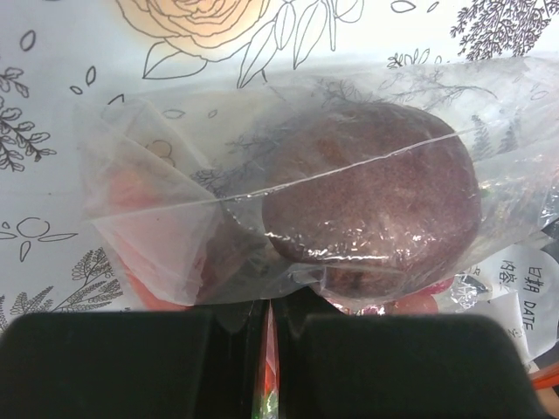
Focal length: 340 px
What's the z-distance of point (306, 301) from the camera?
~8.6 cm.

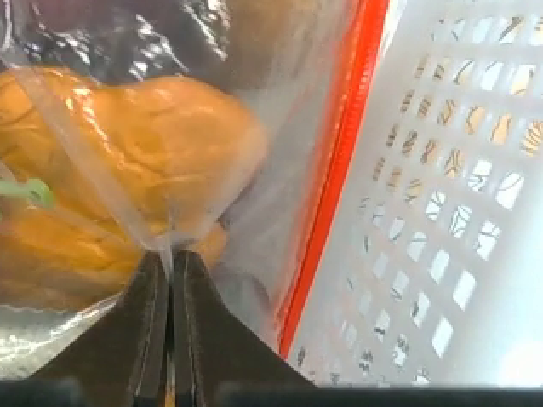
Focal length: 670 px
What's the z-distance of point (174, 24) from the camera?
~15.0 cm.

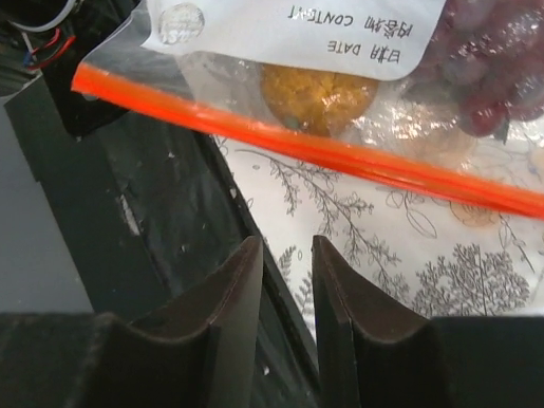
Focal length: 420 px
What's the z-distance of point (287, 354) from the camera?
~24.6 cm.

